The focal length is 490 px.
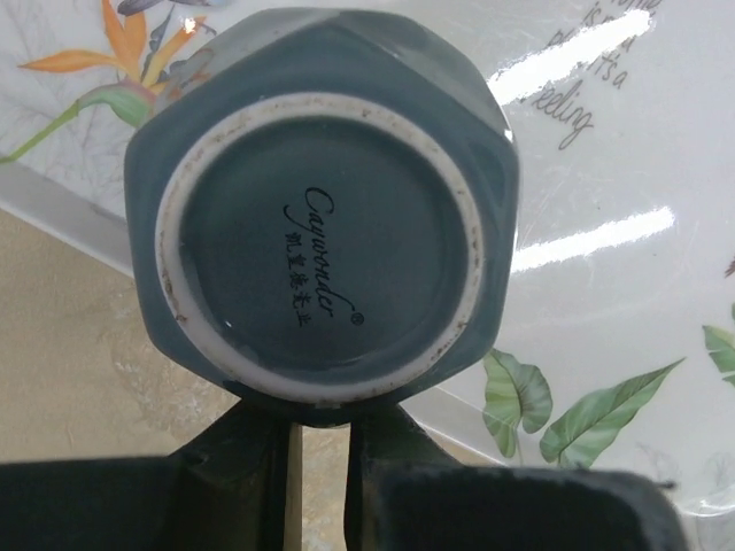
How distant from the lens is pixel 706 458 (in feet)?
0.76

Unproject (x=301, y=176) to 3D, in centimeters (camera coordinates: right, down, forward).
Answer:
(-1.0, -1.5, 7.5)

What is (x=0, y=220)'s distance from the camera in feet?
0.60

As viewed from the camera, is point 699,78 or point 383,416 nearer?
point 383,416

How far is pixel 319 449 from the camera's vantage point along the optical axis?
0.388 ft

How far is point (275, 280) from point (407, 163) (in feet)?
0.09

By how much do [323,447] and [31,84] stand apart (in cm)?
15.6

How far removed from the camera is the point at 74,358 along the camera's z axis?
0.665ft

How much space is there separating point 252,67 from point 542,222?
144mm

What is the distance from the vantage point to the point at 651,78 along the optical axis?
173 mm

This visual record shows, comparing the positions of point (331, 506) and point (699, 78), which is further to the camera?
point (699, 78)

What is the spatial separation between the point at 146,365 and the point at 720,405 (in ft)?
0.83

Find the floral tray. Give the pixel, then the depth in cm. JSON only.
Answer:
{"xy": [643, 172], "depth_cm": 18.3}

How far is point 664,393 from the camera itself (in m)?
0.22

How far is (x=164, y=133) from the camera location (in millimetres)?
72

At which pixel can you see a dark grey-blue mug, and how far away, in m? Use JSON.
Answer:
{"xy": [322, 207], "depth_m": 0.077}

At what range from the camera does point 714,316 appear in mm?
205

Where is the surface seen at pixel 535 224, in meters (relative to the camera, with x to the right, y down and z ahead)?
(0.063, -0.019, 0.187)

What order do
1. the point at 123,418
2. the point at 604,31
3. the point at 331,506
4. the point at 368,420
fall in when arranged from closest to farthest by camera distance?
the point at 331,506 < the point at 368,420 < the point at 604,31 < the point at 123,418
